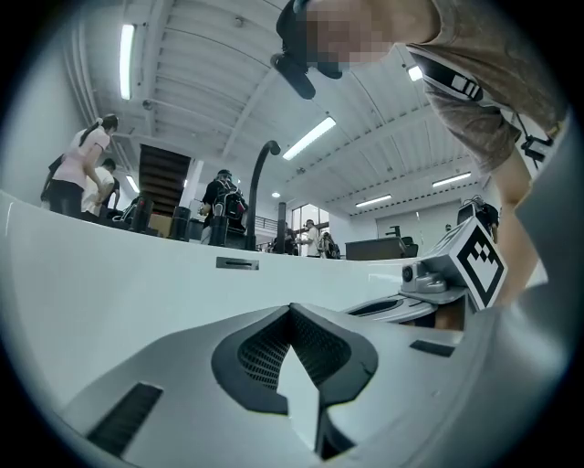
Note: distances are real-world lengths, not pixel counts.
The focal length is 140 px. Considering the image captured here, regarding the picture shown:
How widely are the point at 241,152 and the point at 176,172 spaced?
1.769 metres

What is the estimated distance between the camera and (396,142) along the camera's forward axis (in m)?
2.099

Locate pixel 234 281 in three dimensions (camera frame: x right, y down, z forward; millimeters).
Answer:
(-137, 116, 309)

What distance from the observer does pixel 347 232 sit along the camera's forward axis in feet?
19.553

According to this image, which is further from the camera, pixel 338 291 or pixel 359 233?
pixel 359 233

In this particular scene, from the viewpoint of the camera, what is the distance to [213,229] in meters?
0.327

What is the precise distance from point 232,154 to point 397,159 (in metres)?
3.872

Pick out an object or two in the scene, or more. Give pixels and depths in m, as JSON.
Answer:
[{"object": "dark curved faucet", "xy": [255, 187], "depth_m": 0.429}]

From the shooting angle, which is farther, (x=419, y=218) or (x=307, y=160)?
(x=419, y=218)

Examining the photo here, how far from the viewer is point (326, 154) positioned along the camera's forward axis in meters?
2.779

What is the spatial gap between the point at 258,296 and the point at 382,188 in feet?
15.067

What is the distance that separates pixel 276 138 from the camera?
2410mm

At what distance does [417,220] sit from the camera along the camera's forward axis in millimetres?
4182

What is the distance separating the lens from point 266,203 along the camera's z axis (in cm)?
532.2

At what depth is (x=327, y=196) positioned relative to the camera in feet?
15.475

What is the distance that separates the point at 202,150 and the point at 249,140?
1054 mm

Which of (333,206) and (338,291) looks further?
(333,206)

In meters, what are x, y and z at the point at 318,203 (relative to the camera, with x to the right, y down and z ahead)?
(0.976, -1.107, 4.858)
